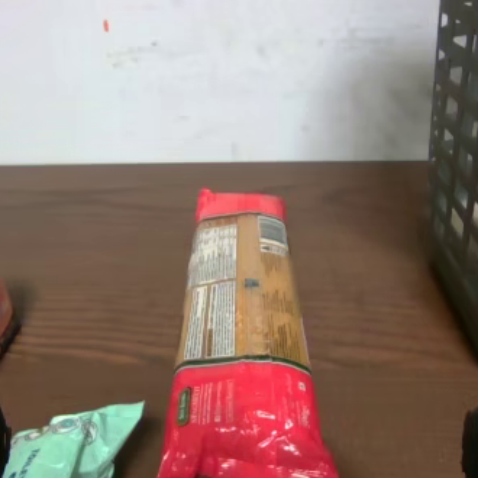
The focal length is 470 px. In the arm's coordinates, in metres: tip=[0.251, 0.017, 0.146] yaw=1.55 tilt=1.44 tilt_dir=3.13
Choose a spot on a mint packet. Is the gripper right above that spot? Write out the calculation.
Mint packet: at (61, 458)
Going straight down, the gripper lands: below the image
Offset right in the image ~ -0.083 m
Offset up in the image ~ 0.068 m
Image right, in the arm's axes = (cos(yaw), sin(yaw)) = (cos(1.55), sin(1.55)) = (0.021, 1.000)
Image up, in the arm's axes = (-sin(yaw), cos(yaw)) = (-1.000, 0.021)
Move = offset right * image right + offset up * image up = -0.083 * (0.021, 1.000) + 0.068 * (-1.000, 0.021) = (-0.070, -0.082) m
Goal = tip + move = (0.251, 0.017) + (-0.070, -0.082) = (0.181, -0.065) m
Distance to move = sqrt((-0.070)**2 + (-0.082)**2) = 0.108 m
Lined up (within 0.02 m)? 0.108 >= 0.02, so no
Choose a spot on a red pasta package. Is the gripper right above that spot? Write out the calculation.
Red pasta package: at (245, 441)
Going straight down, the gripper lands: below the image
Offset right in the image ~ 0.002 m
Offset up in the image ~ 0.090 m
Image right, in the arm's axes = (cos(yaw), sin(yaw)) = (cos(1.55), sin(1.55)) = (0.021, 1.000)
Image up, in the arm's axes = (-sin(yaw), cos(yaw)) = (-1.000, 0.021)
Move = offset right * image right + offset up * image up = 0.002 * (0.021, 1.000) + 0.090 * (-1.000, 0.021) = (-0.090, 0.004) m
Goal = tip + move = (0.251, 0.017) + (-0.090, 0.004) = (0.161, 0.021) m
Distance to move = sqrt((-0.090)**2 + 0.004**2) = 0.090 m
Lined up (within 0.02 m)? 0.090 >= 0.02, so no
